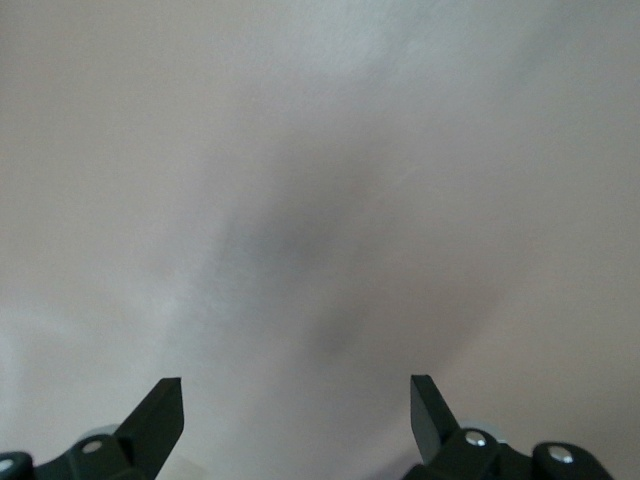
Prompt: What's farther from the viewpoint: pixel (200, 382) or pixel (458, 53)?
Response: pixel (200, 382)

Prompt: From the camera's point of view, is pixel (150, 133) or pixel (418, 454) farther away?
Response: pixel (418, 454)

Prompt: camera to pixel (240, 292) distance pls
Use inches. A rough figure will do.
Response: roughly 14 in

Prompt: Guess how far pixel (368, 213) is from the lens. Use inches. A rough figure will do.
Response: roughly 12 in

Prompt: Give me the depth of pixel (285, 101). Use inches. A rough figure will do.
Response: roughly 11 in

